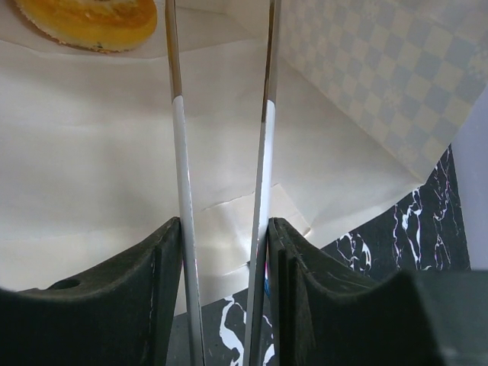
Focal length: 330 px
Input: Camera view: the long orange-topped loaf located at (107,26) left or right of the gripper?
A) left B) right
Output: A
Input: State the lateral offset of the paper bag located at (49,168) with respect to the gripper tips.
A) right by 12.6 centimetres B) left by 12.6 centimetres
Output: B
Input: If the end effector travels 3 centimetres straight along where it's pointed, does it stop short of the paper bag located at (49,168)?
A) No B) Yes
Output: B
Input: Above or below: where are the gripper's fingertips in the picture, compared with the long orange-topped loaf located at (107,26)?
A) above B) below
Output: B
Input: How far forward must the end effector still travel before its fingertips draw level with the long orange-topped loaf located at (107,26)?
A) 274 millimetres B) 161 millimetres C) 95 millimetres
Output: B
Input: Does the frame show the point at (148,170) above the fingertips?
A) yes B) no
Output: A
